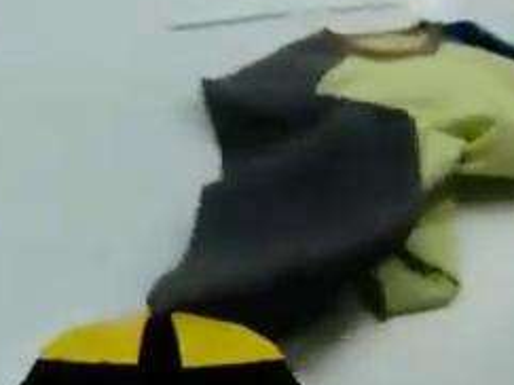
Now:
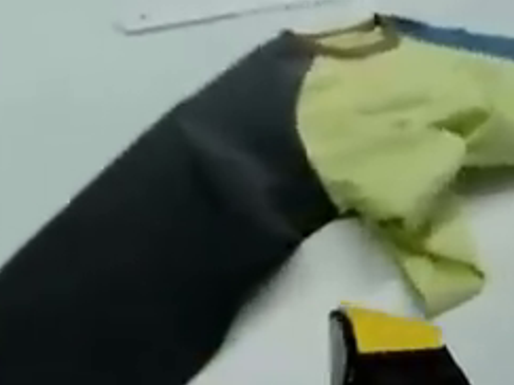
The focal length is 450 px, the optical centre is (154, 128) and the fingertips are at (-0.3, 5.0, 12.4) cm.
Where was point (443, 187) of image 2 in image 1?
[431, 189]
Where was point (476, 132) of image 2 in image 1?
[482, 138]
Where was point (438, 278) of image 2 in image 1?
[407, 280]
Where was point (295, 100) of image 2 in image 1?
[311, 93]
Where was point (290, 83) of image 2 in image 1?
[311, 77]
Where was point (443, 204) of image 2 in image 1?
[429, 206]
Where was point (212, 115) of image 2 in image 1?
[234, 105]
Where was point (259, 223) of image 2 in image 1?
[250, 212]
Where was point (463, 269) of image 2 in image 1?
[436, 274]
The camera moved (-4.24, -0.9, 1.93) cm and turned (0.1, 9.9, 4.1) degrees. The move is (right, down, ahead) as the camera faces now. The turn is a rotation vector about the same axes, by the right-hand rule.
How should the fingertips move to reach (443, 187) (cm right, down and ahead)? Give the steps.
In image 1: (431, 189)
Lens distortion: large, but it has little effect on this depth
With the camera's turn undone = (431, 189) rotated by (-0.1, -9.9, -4.1) degrees = (337, 169)
Shift in x = 337 - 443 = -106 px
Pixels from centre = 337 - 154 = 183 px
Depth = (focal length × move right - pixels from centre × move ahead) / shift = (450 × (-4.24) - 183 × 1.93) / (-106) = (-1908 - 353.19) / (-106) = -2261.19 / (-106) = 21.3 cm
Right of the camera ≈ 16.1 cm
Down from the camera ≈ 3.3 cm
From the fingertips = (right, down, depth) - fingertips = (16.1, 3.3, 21.3) - (-0.3, 5.0, 12.4) = (16.4, -1.7, 8.9) cm
Is that point where the fingertips would close? no
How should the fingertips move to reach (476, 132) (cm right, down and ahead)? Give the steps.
In image 1: (482, 138)
Lens distortion: large, but it has little effect on this depth
With the camera's turn undone = (482, 138) rotated by (-0.1, -9.9, -4.1) degrees = (375, 119)
Shift in x = 375 - 476 = -101 px
Pixels from centre = 375 - 154 = 221 px
Depth = (focal length × move right - pixels from centre × move ahead) / shift = (450 × (-4.24) - 221 × 1.93) / (-101) = (-1908 - 426.53) / (-101) = -2334.53 / (-101) = 23.1 cm
Right of the camera ≈ 20.3 cm
Down from the camera ≈ 0.3 cm
From the fingertips = (right, down, depth) - fingertips = (20.3, 0.3, 23.1) - (-0.3, 5.0, 12.4) = (20.6, -4.7, 10.7) cm
Is that point where the fingertips would close? no
